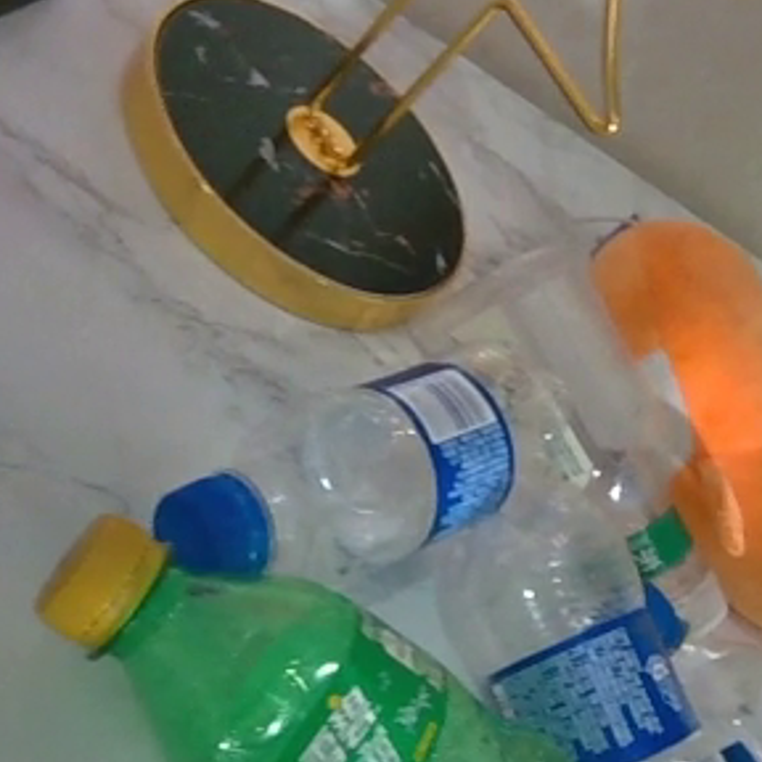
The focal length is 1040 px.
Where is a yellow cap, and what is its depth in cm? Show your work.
Position in the image: (109, 570)
Endpoints: (62, 633), (142, 528)
Size in pixels = √((142 − 62)² + (633 − 528)²) = 132 px
Physical size ≈ 2.9 cm
Distance from the camera = focal length × physical size ÷ size in pixels = 1040 × 2.9 ÷ 132 = 22.8 cm
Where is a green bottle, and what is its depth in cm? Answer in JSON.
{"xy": [310, 728], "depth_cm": 23.6}
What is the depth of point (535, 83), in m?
0.621
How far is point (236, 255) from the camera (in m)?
0.366
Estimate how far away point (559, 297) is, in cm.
40.2
